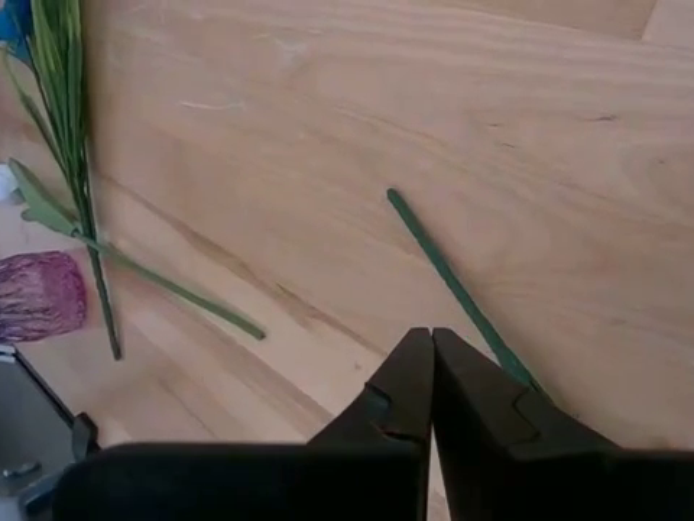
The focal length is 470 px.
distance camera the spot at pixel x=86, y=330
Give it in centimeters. About 39.1 cm from the camera.
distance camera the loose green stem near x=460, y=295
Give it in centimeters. About 18.0 cm from the camera.
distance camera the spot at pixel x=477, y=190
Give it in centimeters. About 17.5 cm from the camera.
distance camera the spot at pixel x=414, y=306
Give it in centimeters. About 20.3 cm from the camera.
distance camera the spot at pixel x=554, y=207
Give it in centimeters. About 15.7 cm from the camera.
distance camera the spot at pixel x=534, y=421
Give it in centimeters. About 6.1 cm from the camera.
